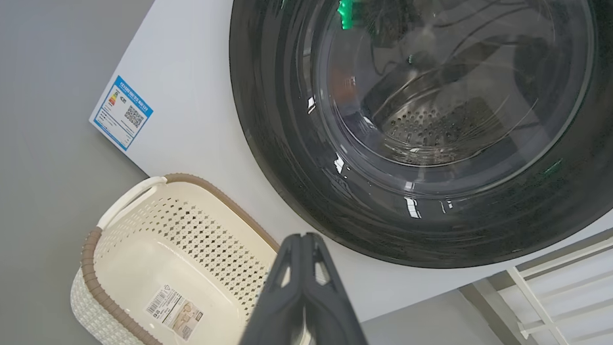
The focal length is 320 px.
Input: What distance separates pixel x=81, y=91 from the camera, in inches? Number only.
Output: 22.2
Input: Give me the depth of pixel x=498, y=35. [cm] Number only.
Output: 34.4
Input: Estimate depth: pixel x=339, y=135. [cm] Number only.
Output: 43.3
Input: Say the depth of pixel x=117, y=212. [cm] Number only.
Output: 35.7
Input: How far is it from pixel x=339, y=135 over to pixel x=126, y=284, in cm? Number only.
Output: 36.7
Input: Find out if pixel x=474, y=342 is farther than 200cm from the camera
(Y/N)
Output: N
